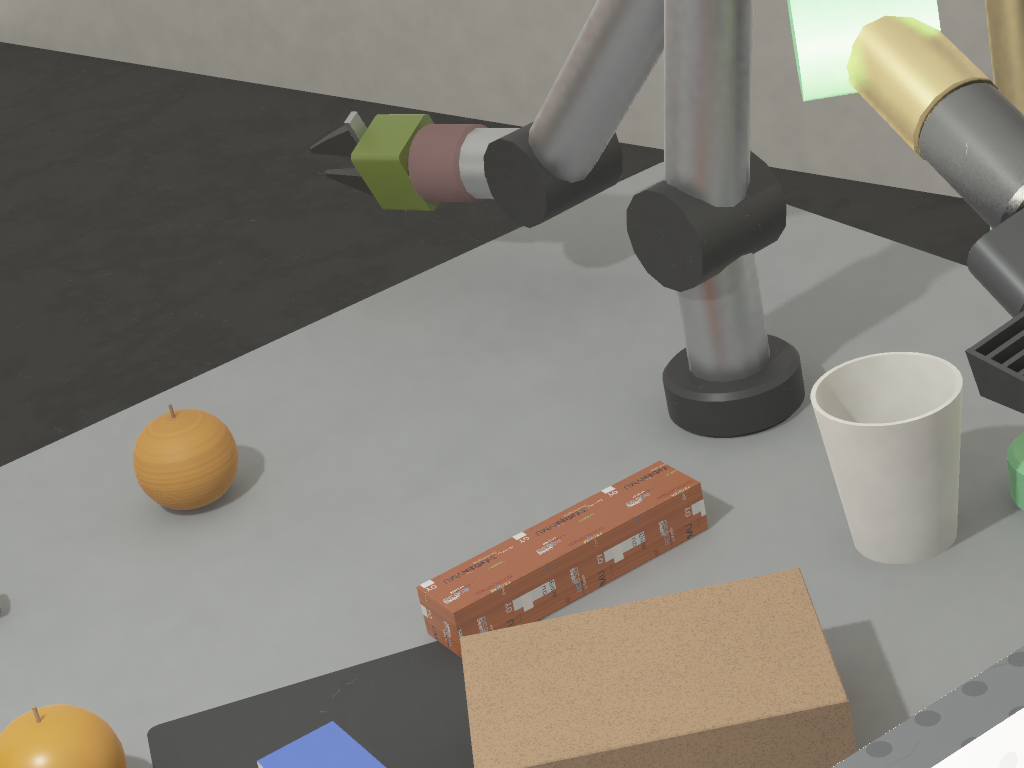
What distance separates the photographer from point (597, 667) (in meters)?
1.250

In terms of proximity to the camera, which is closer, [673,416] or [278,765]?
[278,765]

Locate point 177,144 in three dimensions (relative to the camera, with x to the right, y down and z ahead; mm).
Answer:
(-685, -491, 4731)

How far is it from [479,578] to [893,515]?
0.252 metres

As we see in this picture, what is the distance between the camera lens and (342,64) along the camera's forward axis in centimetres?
474.4

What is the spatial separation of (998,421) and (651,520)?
0.255 metres

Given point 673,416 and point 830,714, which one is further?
point 673,416

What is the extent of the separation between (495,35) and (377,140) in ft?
8.492

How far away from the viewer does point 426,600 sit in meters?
1.407

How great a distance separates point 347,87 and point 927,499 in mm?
3511

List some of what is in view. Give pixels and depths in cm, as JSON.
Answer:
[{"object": "box", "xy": [565, 556], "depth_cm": 141.5}]

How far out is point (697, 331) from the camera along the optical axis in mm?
1562

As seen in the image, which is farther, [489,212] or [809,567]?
[489,212]

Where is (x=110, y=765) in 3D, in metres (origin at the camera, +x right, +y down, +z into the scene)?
(-0.224, 0.213, 1.290)

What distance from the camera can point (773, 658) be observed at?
122.7 cm

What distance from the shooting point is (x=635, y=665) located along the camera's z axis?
1.245 m

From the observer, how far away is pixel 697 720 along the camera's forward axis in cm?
119.1

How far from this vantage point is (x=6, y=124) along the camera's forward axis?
5051 millimetres
